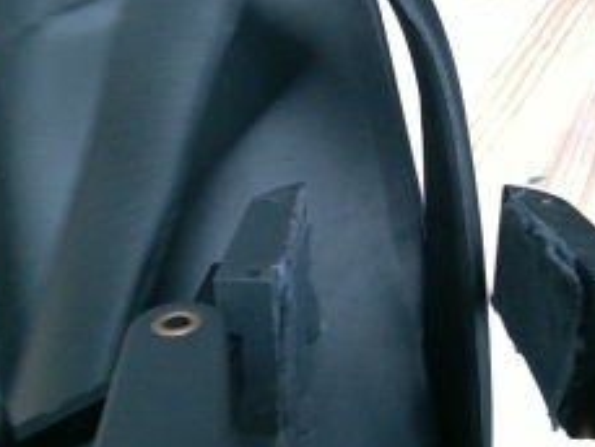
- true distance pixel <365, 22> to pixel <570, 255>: 4.8in
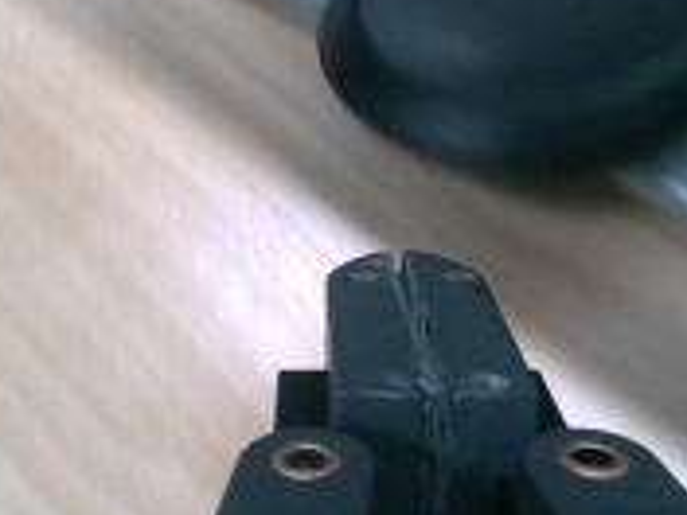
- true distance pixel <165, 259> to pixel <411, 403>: 5.1in
